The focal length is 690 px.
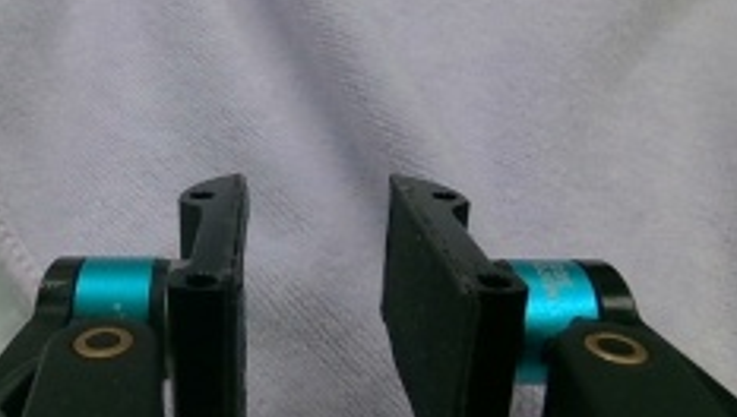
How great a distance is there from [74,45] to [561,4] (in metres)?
0.117

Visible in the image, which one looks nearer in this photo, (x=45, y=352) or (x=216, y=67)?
(x=45, y=352)

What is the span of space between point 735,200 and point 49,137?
0.139m

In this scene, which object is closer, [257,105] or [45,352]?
[45,352]

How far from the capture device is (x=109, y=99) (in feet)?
0.427

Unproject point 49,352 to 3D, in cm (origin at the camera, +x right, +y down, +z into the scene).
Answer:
(-3.2, 1.5, 6.5)

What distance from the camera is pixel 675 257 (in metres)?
0.144

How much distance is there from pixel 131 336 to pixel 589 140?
0.118m

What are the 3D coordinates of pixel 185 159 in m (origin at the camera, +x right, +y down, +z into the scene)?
(-0.035, -0.009, 0.128)

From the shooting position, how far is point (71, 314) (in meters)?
0.076

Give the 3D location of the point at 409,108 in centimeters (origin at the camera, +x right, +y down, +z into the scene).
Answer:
(0.7, -2.0, 13.8)

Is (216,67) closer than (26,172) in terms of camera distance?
No

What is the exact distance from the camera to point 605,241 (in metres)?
0.143

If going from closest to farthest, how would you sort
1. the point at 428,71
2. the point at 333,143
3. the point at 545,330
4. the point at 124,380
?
the point at 124,380, the point at 545,330, the point at 333,143, the point at 428,71

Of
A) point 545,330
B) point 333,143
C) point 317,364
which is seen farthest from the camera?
point 333,143

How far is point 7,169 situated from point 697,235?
0.434ft

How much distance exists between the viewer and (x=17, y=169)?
0.360 ft

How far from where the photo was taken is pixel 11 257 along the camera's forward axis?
0.343ft

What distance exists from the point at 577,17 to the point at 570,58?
0.043 feet

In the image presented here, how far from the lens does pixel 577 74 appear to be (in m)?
0.169

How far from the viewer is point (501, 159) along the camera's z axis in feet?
0.492

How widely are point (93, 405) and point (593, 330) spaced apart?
0.175 feet

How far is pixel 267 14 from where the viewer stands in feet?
0.493
